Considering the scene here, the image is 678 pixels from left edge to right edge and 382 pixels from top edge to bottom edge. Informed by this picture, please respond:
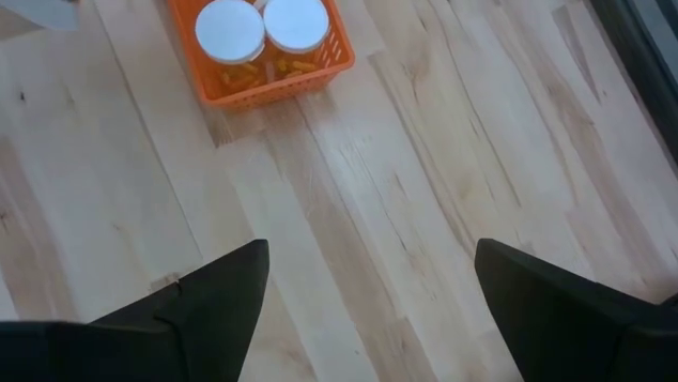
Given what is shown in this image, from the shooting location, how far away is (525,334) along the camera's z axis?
0.081 meters

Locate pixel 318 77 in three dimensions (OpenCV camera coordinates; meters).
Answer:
(-0.015, -0.083, 0.254)

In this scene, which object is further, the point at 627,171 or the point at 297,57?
the point at 627,171

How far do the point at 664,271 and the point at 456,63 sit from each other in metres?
0.280

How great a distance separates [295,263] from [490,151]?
0.666ft

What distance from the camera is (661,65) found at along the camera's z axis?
0.338 metres

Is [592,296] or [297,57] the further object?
[297,57]

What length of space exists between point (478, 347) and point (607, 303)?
26.6cm

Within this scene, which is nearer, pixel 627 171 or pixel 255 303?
pixel 255 303

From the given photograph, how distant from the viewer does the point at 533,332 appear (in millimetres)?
79

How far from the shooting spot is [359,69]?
0.314 metres

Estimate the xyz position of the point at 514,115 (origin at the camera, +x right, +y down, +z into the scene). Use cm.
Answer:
(16.7, -7.2, 32.8)

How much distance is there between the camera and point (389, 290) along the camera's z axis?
29.1 cm

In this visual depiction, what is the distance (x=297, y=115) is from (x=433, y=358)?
0.236 metres

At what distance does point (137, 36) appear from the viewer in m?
0.292

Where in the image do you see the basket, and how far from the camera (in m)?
(264, 72), 0.282 m

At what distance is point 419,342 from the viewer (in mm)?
289

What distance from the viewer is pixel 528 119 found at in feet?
1.080
